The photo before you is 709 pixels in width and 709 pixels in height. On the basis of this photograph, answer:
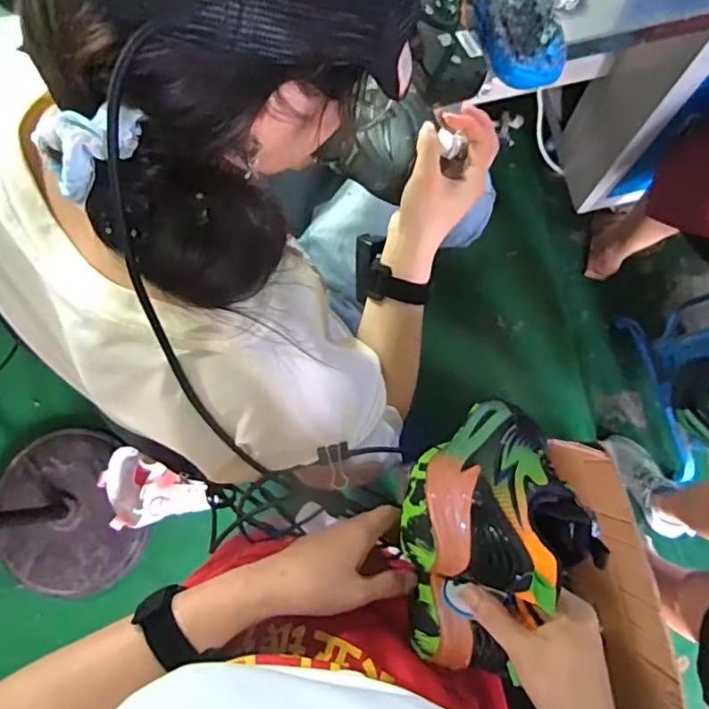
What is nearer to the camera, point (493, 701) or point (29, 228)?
point (29, 228)

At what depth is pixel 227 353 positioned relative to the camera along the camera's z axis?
344 millimetres

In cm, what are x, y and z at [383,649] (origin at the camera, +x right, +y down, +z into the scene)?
(2.2, 22.1, 41.2)

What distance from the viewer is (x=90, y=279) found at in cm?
34.5

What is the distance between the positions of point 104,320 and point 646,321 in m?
1.279

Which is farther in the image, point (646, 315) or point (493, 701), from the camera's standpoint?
point (646, 315)

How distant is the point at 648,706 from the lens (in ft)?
2.852

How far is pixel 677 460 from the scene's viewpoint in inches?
48.43

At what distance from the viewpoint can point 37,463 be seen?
1.403 metres

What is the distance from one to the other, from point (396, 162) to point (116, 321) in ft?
0.944

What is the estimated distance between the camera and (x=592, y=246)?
135.0cm

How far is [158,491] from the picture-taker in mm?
1220

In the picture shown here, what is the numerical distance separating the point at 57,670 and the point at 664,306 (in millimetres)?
1348

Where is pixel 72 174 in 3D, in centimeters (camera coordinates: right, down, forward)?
(-14.2, -9.1, 27.8)

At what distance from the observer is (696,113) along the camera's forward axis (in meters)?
0.954

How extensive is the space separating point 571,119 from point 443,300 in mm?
494

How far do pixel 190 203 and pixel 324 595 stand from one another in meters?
0.273

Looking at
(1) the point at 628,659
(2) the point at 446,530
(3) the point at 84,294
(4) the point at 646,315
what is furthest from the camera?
(4) the point at 646,315

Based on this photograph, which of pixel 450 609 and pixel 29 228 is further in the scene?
pixel 450 609

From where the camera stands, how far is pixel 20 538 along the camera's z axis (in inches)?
54.36

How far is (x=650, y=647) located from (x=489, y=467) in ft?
2.189

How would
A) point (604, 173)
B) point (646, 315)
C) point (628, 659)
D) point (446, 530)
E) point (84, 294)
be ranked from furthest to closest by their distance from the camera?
point (646, 315)
point (604, 173)
point (628, 659)
point (446, 530)
point (84, 294)

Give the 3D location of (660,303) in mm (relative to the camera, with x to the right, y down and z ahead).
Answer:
(709, -119, 1285)
